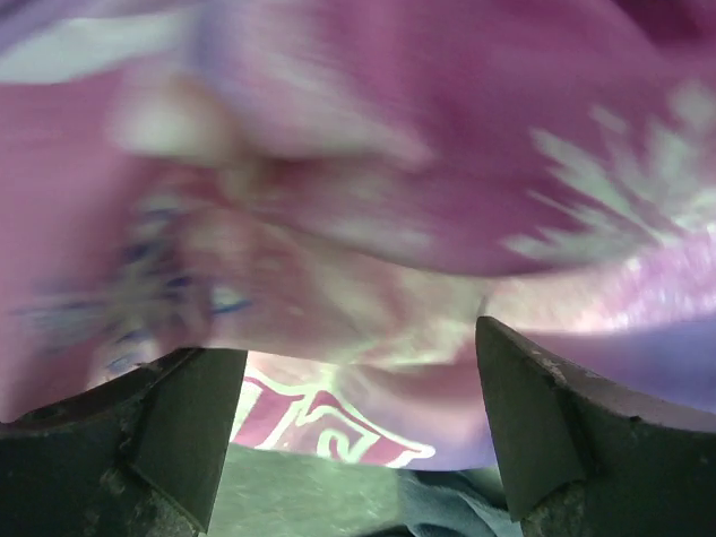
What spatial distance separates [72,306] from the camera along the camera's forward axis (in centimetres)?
14.0

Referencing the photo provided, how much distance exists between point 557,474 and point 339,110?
10.6 centimetres

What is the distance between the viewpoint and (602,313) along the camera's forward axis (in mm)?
171

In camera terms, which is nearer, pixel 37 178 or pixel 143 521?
pixel 143 521

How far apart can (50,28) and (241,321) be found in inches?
3.66

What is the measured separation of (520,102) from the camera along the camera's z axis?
0.441 feet

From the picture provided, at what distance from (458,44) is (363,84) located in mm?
30

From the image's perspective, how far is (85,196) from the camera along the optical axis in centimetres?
13.1

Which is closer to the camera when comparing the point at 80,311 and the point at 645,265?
the point at 80,311

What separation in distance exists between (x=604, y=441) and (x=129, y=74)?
13.9 cm

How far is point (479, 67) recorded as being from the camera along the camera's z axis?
0.13 metres

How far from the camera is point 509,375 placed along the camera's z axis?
4.40 inches

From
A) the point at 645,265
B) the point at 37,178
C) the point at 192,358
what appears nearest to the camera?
the point at 192,358

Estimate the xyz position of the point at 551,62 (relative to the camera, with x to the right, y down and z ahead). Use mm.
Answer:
(58, -62, 131)

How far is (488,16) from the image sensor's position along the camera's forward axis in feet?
0.41

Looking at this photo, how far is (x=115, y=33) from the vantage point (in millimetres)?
115

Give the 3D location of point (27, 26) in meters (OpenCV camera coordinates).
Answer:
(-0.082, -0.060, 0.110)

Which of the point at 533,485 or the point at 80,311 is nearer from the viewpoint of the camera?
the point at 533,485

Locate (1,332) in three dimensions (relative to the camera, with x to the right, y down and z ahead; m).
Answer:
(-0.111, 0.020, 0.137)

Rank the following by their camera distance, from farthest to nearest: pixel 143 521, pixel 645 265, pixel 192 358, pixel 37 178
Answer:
1. pixel 645 265
2. pixel 37 178
3. pixel 192 358
4. pixel 143 521

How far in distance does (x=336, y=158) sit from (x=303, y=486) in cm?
19.1

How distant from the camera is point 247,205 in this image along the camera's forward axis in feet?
0.46

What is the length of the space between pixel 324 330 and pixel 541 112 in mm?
100
